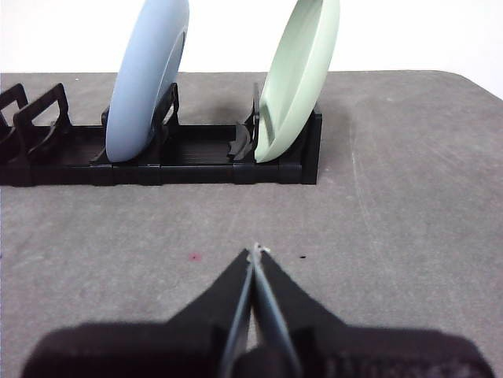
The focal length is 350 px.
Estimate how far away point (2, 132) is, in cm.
40.4
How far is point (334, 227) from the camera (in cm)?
32.5
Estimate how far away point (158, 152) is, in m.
0.376
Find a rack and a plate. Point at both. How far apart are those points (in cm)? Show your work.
Rack: at (61, 153), depth ≈ 43.5 cm
Plate: at (152, 57), depth ≈ 29.5 cm
Difference in the image plane ≈ 16.6 cm
Depth difference = 43.5 − 29.5 = 14.0 cm
Distance = √(difference in the image plane² + depth difference²) = √(16.6² + 14.0²) = 21.7 cm
